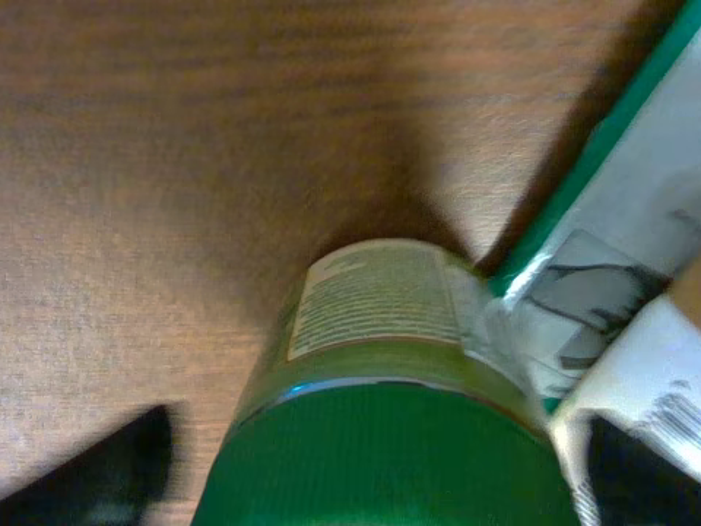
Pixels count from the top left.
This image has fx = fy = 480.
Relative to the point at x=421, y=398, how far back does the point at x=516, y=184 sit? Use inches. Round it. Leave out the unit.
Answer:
2
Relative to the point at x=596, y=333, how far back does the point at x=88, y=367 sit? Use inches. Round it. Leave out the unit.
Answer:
1
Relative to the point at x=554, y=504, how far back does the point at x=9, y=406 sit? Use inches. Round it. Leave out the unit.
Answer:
4
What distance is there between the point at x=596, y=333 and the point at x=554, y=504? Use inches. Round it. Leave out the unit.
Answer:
3
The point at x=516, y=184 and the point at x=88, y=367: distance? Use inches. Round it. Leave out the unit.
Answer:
6
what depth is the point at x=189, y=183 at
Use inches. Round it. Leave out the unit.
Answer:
5
